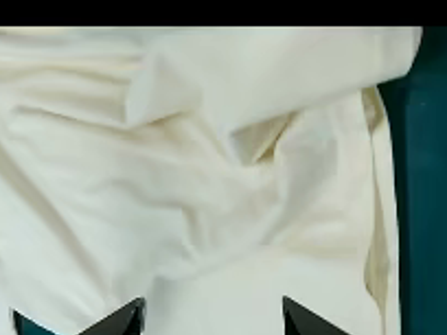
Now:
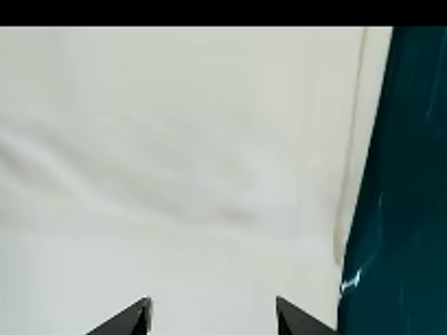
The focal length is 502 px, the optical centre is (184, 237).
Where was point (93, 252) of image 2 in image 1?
[235, 241]
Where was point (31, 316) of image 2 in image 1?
[178, 295]
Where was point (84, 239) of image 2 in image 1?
[229, 229]
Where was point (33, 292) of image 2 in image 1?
[182, 274]
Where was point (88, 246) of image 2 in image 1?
[232, 235]
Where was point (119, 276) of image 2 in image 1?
[255, 264]
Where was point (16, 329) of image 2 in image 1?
[165, 306]
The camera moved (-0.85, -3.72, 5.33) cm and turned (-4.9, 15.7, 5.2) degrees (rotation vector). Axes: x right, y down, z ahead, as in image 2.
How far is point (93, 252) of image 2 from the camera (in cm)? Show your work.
Same point in image 1: (235, 241)
Lens distortion: small
Without the rotation = (235, 241) rotated by (4.9, -15.7, -5.2) degrees = (95, 199)
Disparity in y = 199 - 252 = -53 px
Pixels from centre = 199 - 237 = -38 px
Depth = (focal length * move down - pixels from centre * move ahead) / disparity = (502 * (-3.72) - (-38) * 5.33) / (-53) = (-1867.44 - (-202.54)) / (-53) = -1664.9 / (-53) = 31.4 cm
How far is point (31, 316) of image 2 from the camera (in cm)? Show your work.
Same point in image 1: (178, 295)
Lens distortion: small
Without the rotation = (178, 295) rotated by (4.9, -15.7, -5.2) degrees = (41, 260)
Disparity in y = 260 - 316 = -56 px
Pixels from centre = 260 - 237 = 23 px
Depth = (focal length * move down - pixels from centre * move ahead) / disparity = (502 * (-3.72) - 23 * 5.33) / (-56) = (-1867.44 - 122.59) / (-56) = -1990.03 / (-56) = 35.5 cm
